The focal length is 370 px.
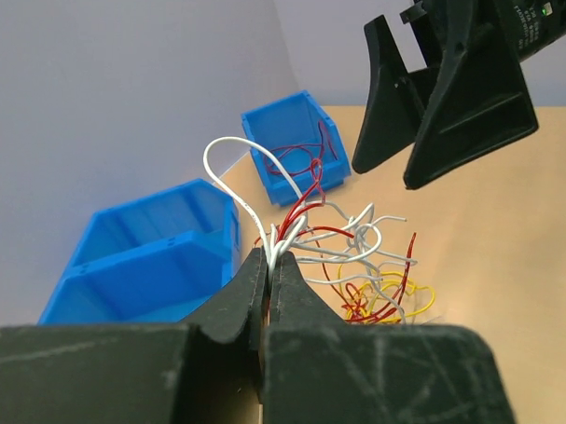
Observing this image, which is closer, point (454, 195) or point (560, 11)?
point (560, 11)

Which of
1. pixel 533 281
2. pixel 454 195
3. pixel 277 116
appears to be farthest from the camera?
pixel 277 116

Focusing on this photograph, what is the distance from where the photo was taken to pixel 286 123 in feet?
2.642

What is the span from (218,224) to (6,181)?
322 millimetres

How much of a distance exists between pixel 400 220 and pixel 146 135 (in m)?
0.483

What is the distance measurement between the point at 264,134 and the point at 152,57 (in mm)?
268

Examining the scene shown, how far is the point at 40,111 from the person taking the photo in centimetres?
54.8

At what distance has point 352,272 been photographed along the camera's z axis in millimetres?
506

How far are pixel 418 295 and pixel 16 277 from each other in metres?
0.590

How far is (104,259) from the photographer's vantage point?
1.692 feet

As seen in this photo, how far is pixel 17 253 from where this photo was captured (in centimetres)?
55.7

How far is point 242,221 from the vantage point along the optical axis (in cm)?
68.1

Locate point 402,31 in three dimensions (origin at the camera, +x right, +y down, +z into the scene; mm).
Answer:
(248, -376, 753)

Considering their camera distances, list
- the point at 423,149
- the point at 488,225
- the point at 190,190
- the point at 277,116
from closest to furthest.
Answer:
the point at 423,149 < the point at 488,225 < the point at 190,190 < the point at 277,116

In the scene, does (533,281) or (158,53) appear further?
(158,53)

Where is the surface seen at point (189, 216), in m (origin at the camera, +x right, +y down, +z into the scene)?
(-0.165, 0.008, 0.649)

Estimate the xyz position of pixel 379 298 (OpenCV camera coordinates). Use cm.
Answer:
(12.3, 11.0, 45.8)

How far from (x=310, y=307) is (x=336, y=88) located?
3.048 feet

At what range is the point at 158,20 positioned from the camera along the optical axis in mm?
666

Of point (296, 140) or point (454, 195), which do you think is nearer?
point (454, 195)

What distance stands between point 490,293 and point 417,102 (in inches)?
10.37

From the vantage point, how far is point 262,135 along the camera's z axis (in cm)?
81.2

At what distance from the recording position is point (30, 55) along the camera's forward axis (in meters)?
0.525
